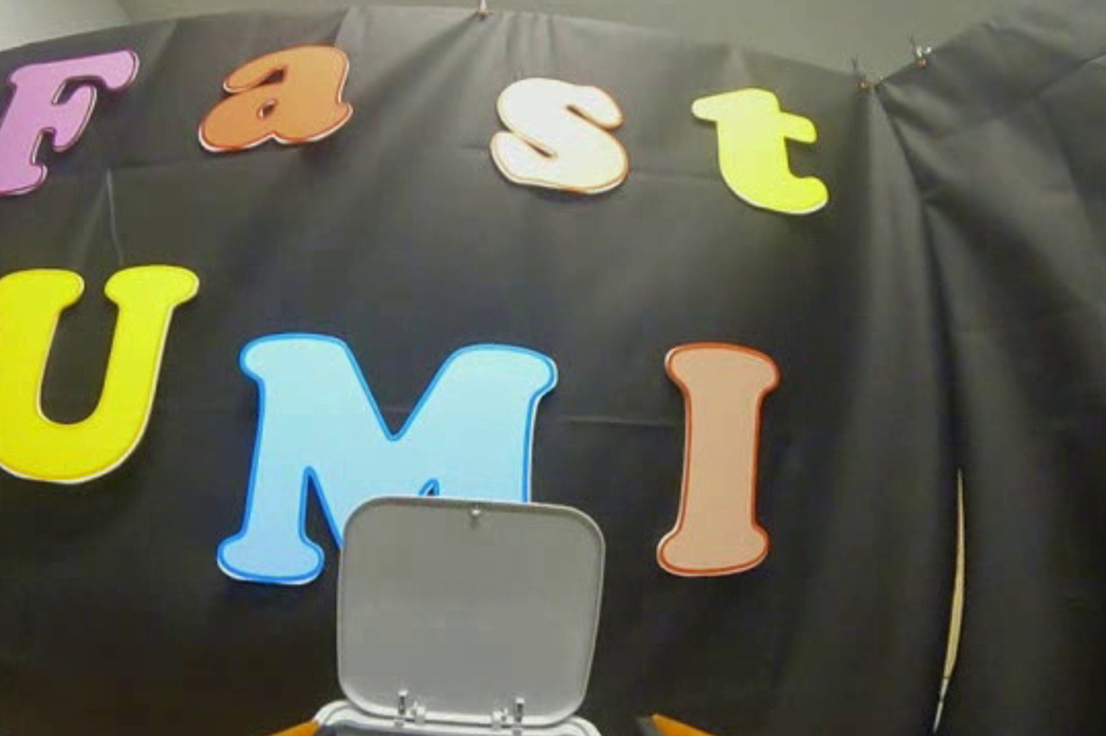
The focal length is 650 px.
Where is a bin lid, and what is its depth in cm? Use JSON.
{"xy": [472, 577], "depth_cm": 45.0}
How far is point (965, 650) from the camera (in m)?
0.62
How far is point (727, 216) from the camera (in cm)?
75.0
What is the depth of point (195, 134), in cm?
72.1
